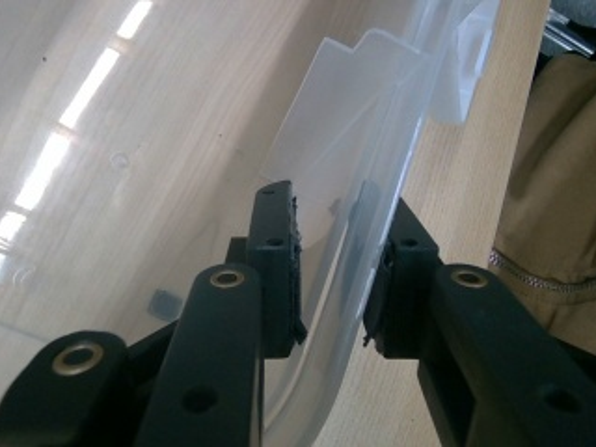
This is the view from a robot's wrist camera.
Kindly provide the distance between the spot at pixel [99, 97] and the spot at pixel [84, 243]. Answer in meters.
around 0.060 meters

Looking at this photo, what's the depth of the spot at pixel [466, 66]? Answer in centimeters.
around 14.6 centimeters

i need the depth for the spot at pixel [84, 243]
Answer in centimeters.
around 15.2 centimeters

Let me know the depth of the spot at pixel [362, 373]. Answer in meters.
around 0.168 meters

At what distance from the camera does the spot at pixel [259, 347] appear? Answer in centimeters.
around 6.2 centimeters

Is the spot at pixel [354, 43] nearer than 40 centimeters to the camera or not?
yes

